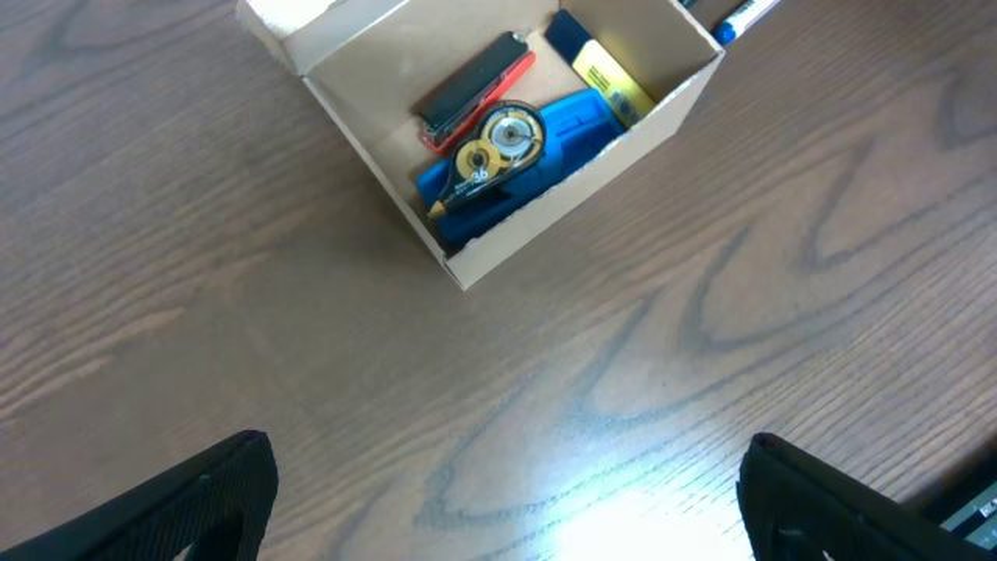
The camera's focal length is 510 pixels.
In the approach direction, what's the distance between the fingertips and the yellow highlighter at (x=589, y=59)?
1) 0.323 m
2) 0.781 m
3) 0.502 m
1
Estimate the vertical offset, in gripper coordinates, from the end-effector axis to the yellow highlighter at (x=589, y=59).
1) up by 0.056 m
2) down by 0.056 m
1
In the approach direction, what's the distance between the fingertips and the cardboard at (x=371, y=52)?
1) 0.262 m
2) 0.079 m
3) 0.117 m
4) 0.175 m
1
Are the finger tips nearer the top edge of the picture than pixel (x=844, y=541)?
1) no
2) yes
2
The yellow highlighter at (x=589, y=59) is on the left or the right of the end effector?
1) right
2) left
1
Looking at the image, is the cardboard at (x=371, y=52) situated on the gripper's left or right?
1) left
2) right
1
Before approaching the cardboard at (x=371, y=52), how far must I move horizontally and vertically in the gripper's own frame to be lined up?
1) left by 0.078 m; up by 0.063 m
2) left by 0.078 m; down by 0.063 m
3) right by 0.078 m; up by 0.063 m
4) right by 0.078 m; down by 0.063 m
1
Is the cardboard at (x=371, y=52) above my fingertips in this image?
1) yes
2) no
1
